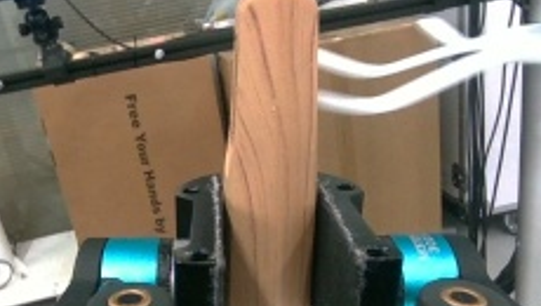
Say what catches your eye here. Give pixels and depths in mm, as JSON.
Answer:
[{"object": "upright handle", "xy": [269, 210], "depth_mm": 96}]

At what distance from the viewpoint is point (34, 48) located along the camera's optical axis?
7.410ft

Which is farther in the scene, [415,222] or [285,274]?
[415,222]

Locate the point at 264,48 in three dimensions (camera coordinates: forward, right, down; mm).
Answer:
(93, -1, -18)

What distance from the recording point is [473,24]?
1185 millimetres

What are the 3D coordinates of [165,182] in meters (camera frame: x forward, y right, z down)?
(1.858, -0.388, 0.109)

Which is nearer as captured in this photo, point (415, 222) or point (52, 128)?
point (52, 128)

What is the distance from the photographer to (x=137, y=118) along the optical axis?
177.7 cm

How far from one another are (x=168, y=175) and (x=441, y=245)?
1813 millimetres

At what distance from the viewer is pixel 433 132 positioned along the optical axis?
6.520ft

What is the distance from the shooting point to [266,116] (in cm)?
9.4

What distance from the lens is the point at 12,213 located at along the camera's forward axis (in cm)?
246.4

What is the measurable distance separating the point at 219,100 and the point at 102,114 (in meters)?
0.420

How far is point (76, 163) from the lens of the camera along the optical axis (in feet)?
5.764

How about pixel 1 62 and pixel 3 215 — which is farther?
pixel 3 215

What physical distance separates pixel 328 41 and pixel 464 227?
1.009 metres

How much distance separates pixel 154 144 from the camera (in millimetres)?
1813

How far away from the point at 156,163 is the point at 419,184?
3.291ft
